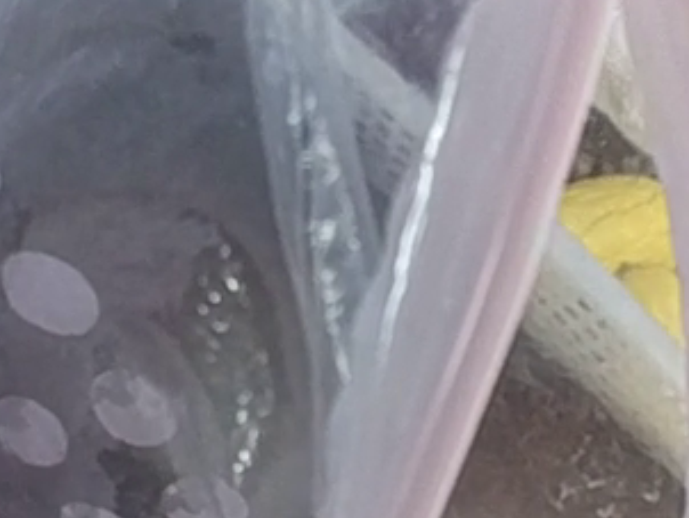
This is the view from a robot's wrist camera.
is the surface at (62, 468) nearer to camera compared to the surface at (537, 514)
Yes.
Which lies at a shorter distance from the camera: the surface at (3, 427) or the surface at (610, 220)?
The surface at (3, 427).
How much distance separates the camera from the surface at (231, 238) (mm)?
286 mm.
Seen from the camera, which is farther off, the surface at (594, 421) or the surface at (242, 507)?
The surface at (594, 421).
